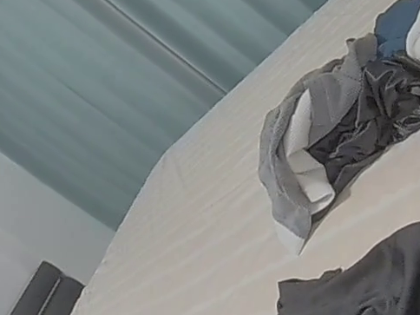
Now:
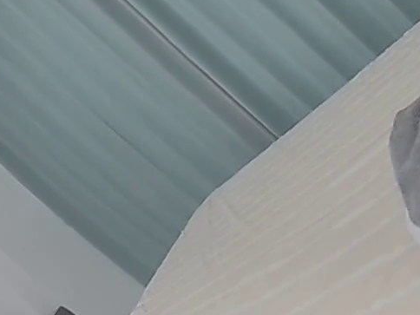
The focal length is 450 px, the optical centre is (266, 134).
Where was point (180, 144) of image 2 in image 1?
[138, 102]
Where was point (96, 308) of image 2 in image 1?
[75, 260]
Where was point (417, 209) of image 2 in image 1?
[273, 204]
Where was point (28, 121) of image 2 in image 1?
out of view
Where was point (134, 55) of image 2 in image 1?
[86, 21]
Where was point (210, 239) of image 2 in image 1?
[158, 199]
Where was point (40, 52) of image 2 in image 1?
out of view
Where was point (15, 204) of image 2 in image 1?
out of view
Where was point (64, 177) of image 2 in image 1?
[34, 139]
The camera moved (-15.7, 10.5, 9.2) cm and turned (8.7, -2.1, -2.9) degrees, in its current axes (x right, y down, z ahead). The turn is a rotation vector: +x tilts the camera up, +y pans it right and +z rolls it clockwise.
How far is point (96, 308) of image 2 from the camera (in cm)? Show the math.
Same point in image 1: (75, 260)
Lens distortion: too large to triangulate
Depth by eye ≈ 272.1 cm
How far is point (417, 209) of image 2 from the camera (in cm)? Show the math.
Same point in image 1: (273, 204)
Lens distortion: too large to triangulate
Depth by eye ≈ 52.4 cm
